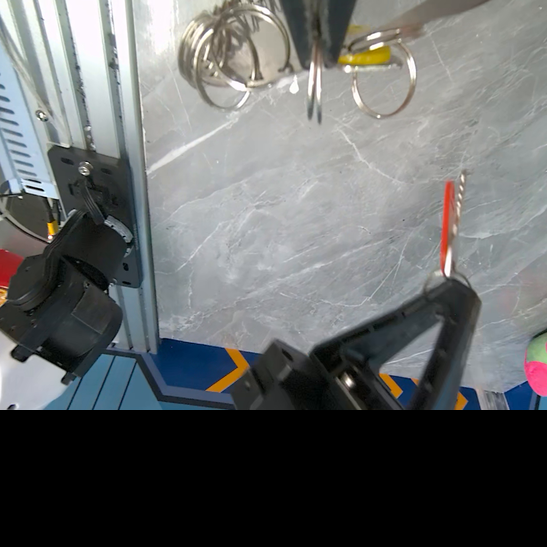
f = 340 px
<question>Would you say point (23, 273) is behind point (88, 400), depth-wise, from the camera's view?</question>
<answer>No</answer>
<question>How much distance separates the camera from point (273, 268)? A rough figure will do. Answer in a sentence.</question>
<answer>Point (273, 268) sits 439 mm from the camera.</answer>
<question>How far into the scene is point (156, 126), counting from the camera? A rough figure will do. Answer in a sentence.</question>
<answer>Point (156, 126) has a depth from the camera of 327 mm.</answer>
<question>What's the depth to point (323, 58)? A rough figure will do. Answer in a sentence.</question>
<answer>Relative to the camera, point (323, 58) sits at a depth of 90 mm.</answer>
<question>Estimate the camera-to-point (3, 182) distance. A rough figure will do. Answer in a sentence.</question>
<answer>Measured from the camera, point (3, 182) is 395 mm away.</answer>
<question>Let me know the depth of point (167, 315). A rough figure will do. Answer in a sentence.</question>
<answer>Looking through the camera, point (167, 315) is about 540 mm away.</answer>
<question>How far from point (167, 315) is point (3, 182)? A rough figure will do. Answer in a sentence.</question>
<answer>Point (3, 182) and point (167, 315) are 259 mm apart.</answer>
